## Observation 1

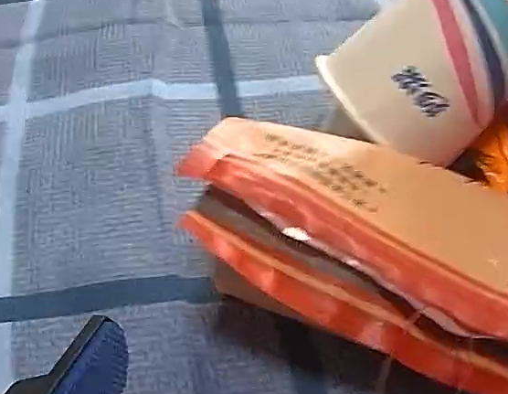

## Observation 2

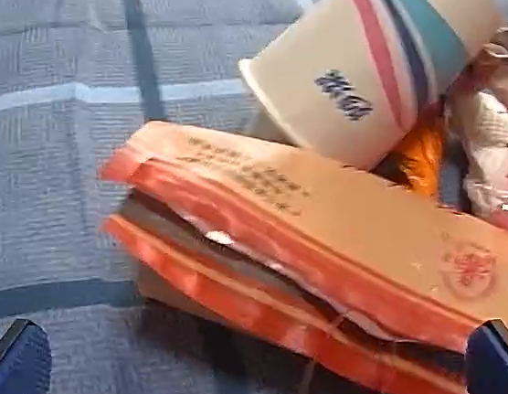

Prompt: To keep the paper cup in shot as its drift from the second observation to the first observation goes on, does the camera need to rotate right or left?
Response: right

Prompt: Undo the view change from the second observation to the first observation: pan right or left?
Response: right

